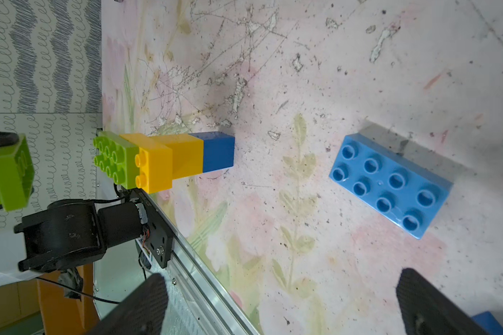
The TCP must translate sideways to align with the yellow brick at (154, 157), by 98 mm left.
The TCP must translate sideways to align with the blue brick at (408, 193), by 73 mm right.
In the pointing direction, the distance still to close between the jaws and the yellow brick at (154, 157) is 100 mm.
Judging by eye, the blue brick at (408, 193) is 138 mm from the camera.
